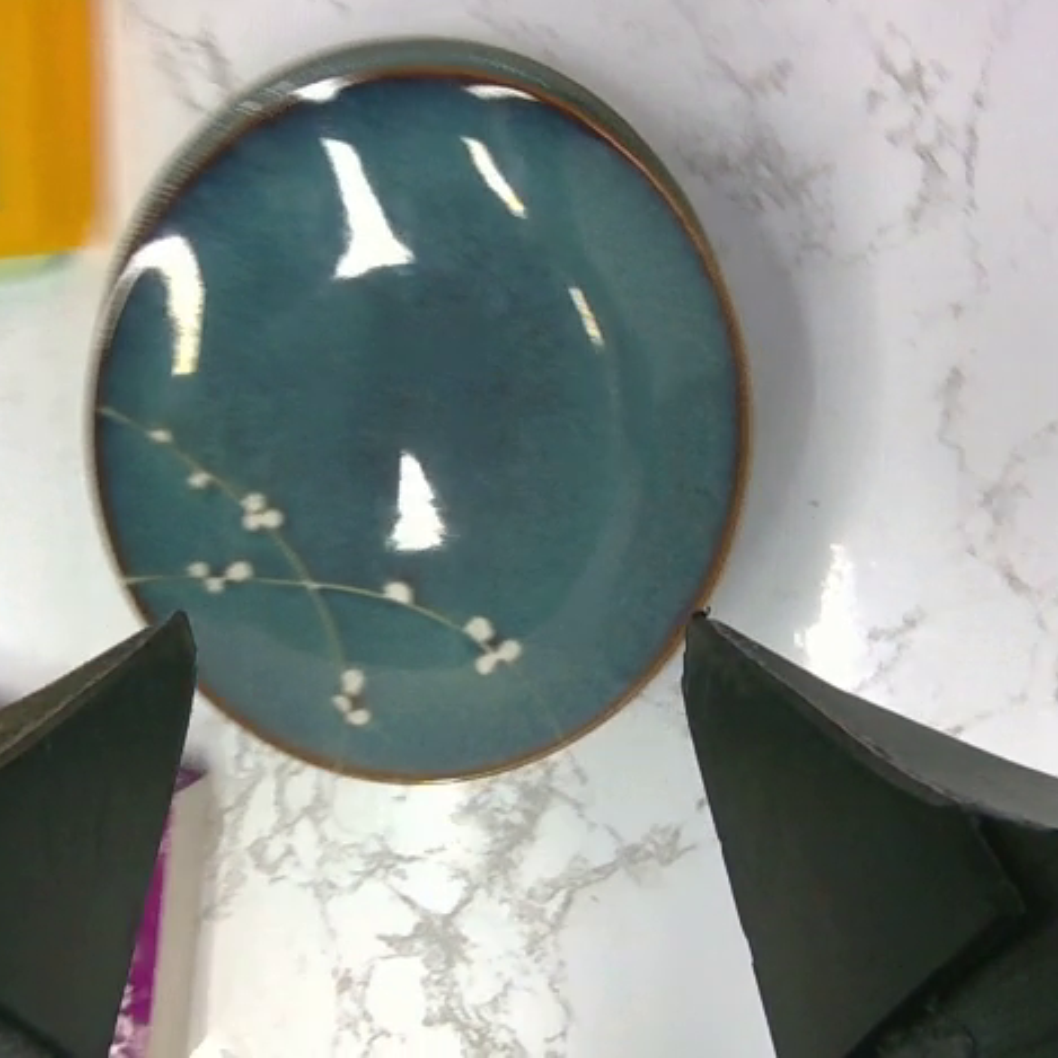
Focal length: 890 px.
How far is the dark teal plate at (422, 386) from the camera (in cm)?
26.2
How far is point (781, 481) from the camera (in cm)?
26.6
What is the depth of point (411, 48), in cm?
25.6
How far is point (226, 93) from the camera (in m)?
0.315
